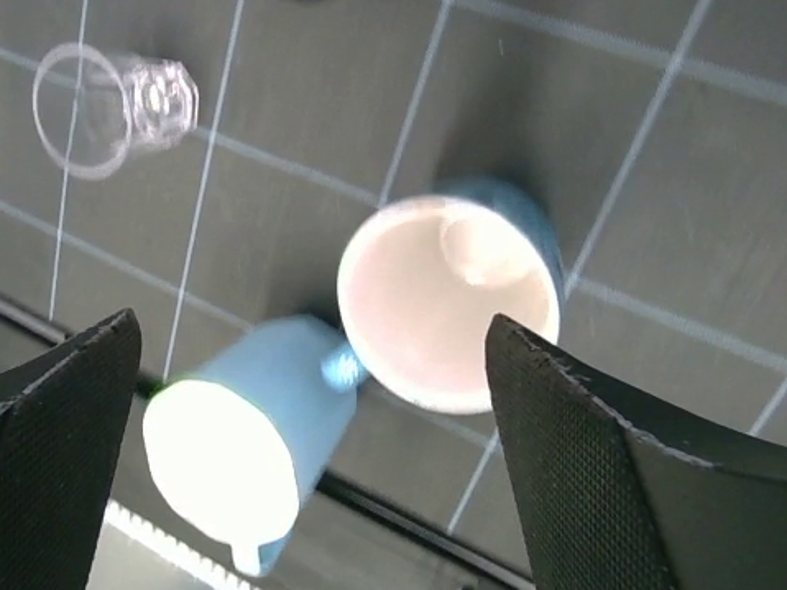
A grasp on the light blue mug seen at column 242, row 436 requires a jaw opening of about 83 mm.
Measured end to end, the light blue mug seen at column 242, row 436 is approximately 122 mm.
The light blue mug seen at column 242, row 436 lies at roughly 283 mm from the camera.
